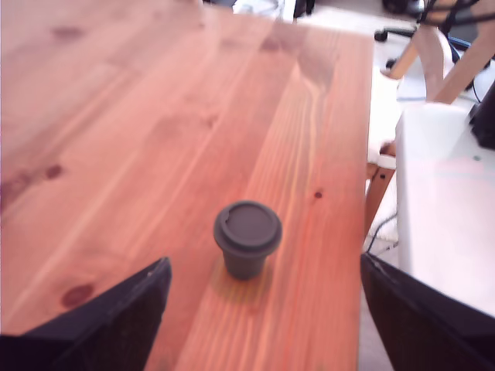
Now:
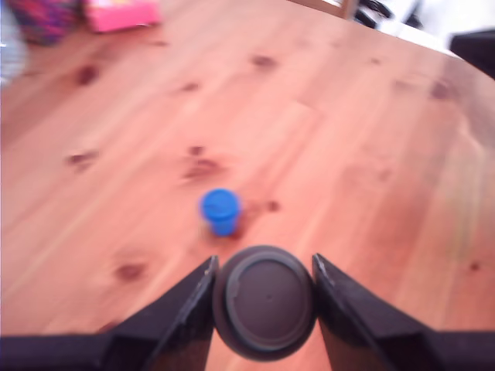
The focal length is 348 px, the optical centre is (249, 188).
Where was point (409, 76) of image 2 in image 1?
[238, 35]
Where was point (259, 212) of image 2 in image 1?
[29, 182]
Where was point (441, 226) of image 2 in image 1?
[277, 161]
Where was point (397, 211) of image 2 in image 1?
[224, 154]
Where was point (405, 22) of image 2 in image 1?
hidden
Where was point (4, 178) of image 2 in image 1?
out of view
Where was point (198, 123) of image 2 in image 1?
out of view
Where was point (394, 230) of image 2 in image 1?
[221, 174]
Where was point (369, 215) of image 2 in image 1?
[189, 162]
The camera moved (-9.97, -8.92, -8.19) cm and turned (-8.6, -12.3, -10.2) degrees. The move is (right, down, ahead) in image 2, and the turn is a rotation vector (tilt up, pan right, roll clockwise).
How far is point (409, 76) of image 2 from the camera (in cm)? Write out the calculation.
Same point in image 1: (238, 35)
Lens distortion: small
Without the rotation = (238, 35) rotated by (8.6, 12.3, 10.2) degrees = (351, -30)
Shift in y = -30 - 76 = -106 px
Pixels from centre = -30 - 188 = -218 px
Depth = (focal length * move down - pixels from centre * move ahead) / shift = (348 * (-8.92) - (-218) * (-8.19)) / (-106) = (-3104.16 - 1785.42) / (-106) = -4889.58 / (-106) = 46.1 cm
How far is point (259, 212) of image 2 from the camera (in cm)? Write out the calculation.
Same point in image 1: (29, 182)
Lens distortion: small
Without the rotation = (29, 182) rotated by (8.6, 12.3, 10.2) degrees = (127, 103)
Shift in x = 127 - 259 = -132 px
Pixels from centre = 127 - 249 = -122 px
Depth = (focal length * move right - pixels from centre * move ahead) / shift = (348 * (-9.97) - (-122) * (-8.19)) / (-132) = (-3469.56 - 999.18) / (-132) = -4468.74 / (-132) = 33.9 cm
